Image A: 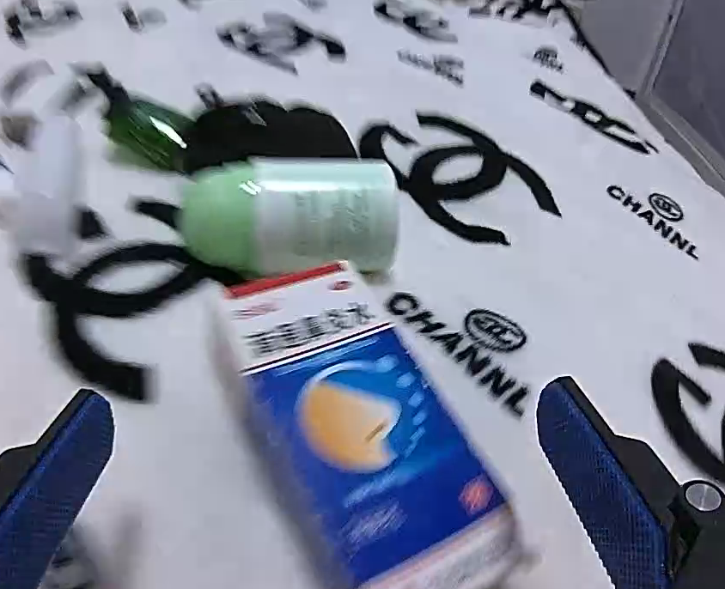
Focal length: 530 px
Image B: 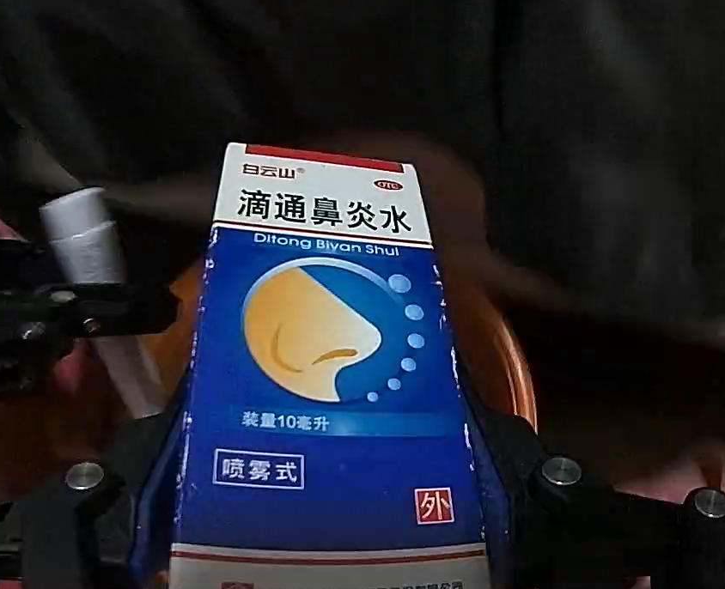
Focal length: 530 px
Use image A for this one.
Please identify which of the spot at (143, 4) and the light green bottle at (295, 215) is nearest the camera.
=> The light green bottle at (295, 215), it seems.
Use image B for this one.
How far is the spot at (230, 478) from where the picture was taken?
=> 8.4 cm or so.
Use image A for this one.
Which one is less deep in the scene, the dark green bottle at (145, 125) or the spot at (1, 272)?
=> Closer: the spot at (1, 272)
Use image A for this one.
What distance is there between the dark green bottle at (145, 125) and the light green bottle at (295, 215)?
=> Best guess: 12.7 cm.
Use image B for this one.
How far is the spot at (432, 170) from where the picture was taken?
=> The camera is 27.1 cm from the spot at (432, 170).
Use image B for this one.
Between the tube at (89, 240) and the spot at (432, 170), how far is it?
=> Estimated: 17.4 cm.
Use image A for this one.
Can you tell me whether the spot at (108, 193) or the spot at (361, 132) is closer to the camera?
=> The spot at (108, 193), it seems.
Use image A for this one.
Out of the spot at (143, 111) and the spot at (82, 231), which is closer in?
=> The spot at (82, 231), I think.
